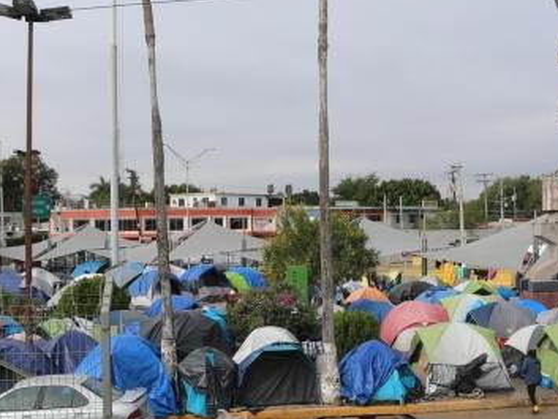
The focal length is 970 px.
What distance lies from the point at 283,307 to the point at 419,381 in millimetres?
4472

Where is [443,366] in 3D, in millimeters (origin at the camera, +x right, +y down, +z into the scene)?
(3092, 2956, 18109)

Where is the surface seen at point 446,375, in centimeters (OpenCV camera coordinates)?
(313, 312, 1799)

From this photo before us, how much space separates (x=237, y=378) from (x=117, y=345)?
2.23 m

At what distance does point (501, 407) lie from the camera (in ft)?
56.8

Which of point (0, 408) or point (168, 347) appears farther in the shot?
point (168, 347)

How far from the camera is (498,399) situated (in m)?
17.5

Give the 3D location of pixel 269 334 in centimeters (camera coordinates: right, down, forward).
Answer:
(-18, 247, 1938)

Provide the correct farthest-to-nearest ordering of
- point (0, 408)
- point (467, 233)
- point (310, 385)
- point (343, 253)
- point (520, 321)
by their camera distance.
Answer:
point (467, 233) → point (343, 253) → point (520, 321) → point (310, 385) → point (0, 408)

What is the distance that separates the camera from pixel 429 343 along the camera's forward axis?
60.7 ft

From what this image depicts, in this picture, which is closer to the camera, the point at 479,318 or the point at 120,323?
the point at 120,323

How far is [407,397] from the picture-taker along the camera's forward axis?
17748 mm

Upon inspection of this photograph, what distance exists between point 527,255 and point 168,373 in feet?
75.9

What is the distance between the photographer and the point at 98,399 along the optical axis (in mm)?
14311

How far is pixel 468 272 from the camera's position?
44321 mm

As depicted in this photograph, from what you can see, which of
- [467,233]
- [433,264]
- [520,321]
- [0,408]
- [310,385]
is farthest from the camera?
[467,233]

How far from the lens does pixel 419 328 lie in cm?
2067

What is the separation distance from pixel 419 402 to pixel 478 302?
25.4 ft

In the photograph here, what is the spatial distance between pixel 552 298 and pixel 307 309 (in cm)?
936

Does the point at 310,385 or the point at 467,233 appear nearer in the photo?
the point at 310,385

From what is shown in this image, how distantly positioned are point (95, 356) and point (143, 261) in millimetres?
25506

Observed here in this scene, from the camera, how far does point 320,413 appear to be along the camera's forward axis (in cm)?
1699

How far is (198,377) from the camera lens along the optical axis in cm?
1713
